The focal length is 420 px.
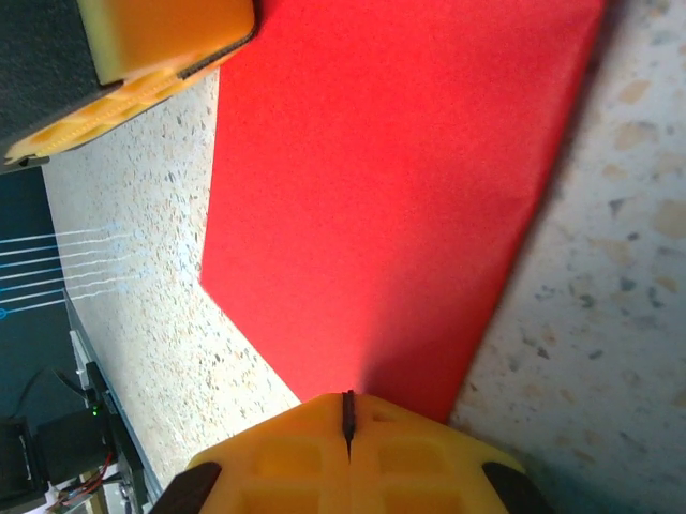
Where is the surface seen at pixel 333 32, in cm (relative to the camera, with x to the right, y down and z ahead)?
(-0.2, -4.4, 8.0)

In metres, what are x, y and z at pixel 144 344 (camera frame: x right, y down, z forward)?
(-0.130, 0.054, 0.271)

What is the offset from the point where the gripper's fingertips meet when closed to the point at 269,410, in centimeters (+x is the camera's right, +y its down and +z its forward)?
(-2.6, 1.5, 4.5)

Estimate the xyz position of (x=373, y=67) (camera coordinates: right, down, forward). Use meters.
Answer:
(0.005, -0.034, 0.074)

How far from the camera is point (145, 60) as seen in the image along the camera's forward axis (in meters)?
0.077

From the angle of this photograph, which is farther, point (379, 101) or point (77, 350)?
point (77, 350)

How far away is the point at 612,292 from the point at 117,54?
0.287 feet

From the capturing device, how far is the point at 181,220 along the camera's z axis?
16.8 cm

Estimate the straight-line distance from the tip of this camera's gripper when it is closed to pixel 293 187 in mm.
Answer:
55

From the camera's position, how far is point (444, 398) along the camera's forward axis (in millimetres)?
76

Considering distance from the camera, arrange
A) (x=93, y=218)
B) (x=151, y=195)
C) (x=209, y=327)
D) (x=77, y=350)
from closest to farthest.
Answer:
(x=209, y=327), (x=151, y=195), (x=93, y=218), (x=77, y=350)

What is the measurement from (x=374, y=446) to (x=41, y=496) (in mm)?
464

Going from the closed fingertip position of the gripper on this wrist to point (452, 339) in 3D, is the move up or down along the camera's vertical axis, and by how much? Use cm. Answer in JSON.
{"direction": "up", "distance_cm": 2.1}

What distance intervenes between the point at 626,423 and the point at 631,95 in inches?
1.57

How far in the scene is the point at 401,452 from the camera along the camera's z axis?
0.070m

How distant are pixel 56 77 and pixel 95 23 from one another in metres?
0.012

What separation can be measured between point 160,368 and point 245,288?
0.152m

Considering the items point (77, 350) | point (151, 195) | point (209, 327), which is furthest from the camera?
point (77, 350)

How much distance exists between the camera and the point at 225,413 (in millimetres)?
173

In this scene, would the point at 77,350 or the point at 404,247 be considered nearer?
the point at 404,247

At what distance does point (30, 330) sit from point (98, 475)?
338 mm

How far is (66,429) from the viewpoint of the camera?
1.371ft

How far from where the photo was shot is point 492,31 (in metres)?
0.057

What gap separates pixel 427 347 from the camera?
0.077 m

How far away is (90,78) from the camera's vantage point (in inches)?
2.93

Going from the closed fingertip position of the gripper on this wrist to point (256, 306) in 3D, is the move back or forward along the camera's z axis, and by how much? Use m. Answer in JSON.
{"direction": "forward", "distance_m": 0.036}

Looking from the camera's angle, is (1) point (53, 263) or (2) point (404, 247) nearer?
(2) point (404, 247)
